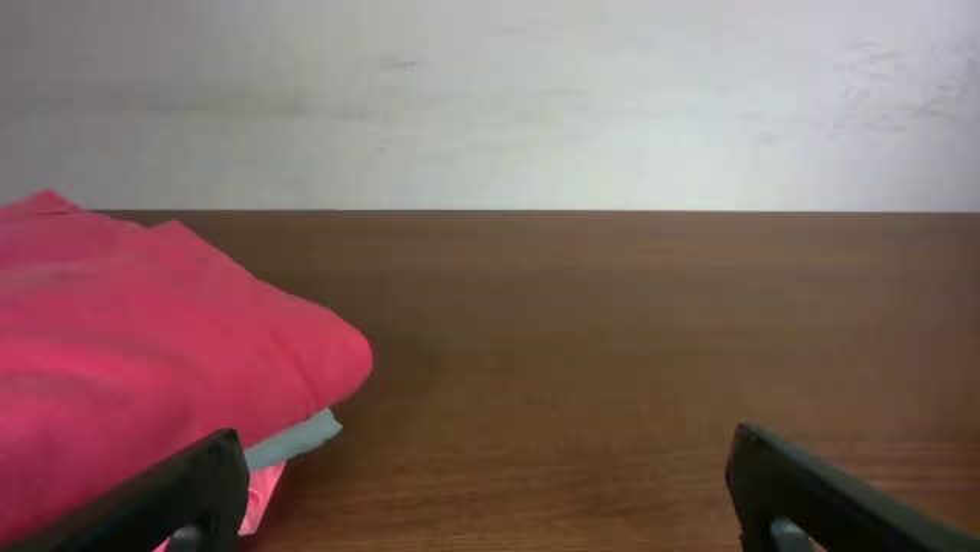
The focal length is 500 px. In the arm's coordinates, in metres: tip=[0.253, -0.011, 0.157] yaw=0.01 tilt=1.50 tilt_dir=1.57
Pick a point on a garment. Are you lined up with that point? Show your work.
Garment: at (161, 351)
Where the gripper would land if lowered straight down: below the picture
Error right in the picture ≈ -0.135 m
Error up in the picture ≈ 0.097 m
Picture right, in the arm's axes = (cos(yaw), sin(yaw)) = (cos(0.01), sin(0.01)) = (1.000, 0.010)
Picture up, in the arm's axes = (-sin(yaw), cos(yaw)) = (-0.010, 1.000)
Move = error right * picture right + error up * picture up = -0.135 * (1.000, 0.010) + 0.097 * (-0.010, 1.000) = (-0.136, 0.096) m
New position = tip + move = (0.253, -0.011) + (-0.136, 0.096) = (0.117, 0.085) m
Length of the move = sqrt((-0.136)^2 + 0.096^2) = 0.166 m
Lined up (within 0.02 m)? 0.166 >= 0.02, so no
